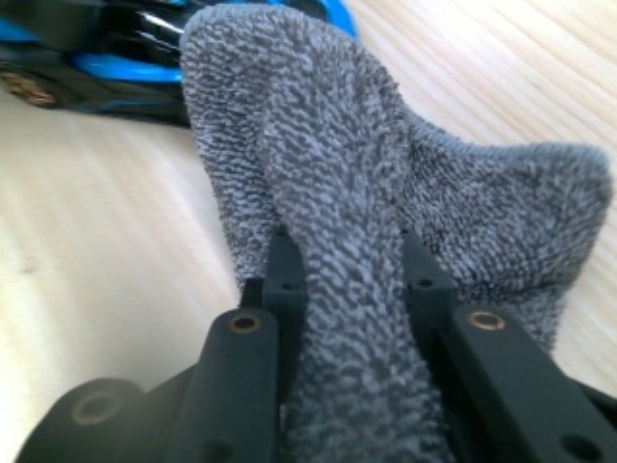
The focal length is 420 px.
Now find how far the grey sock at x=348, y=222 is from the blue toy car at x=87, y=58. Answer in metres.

~0.120 metres.

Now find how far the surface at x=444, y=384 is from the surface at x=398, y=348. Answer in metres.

~0.009 metres.

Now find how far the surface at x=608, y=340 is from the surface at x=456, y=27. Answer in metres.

~0.129 metres.

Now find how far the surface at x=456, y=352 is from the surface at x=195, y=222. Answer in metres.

~0.102 metres.

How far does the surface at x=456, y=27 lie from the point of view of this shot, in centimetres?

~17.3 centimetres.

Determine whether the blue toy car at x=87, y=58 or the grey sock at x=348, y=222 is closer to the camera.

The grey sock.

